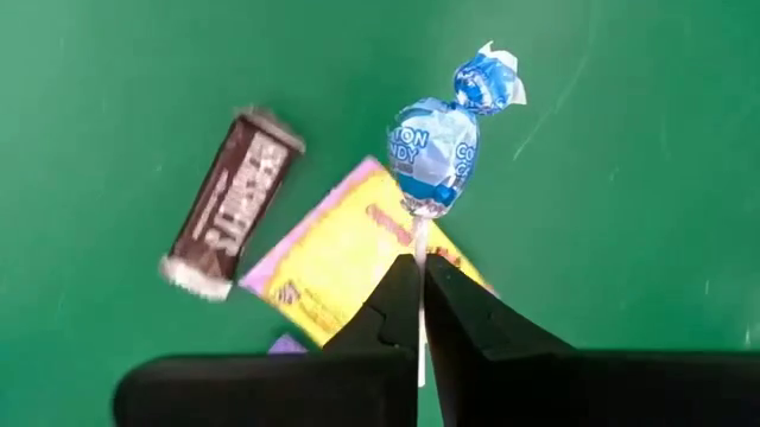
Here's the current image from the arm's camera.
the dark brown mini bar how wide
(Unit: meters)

0.027

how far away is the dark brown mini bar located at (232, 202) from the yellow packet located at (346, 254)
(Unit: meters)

0.051

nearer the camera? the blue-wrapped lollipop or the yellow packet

blue-wrapped lollipop

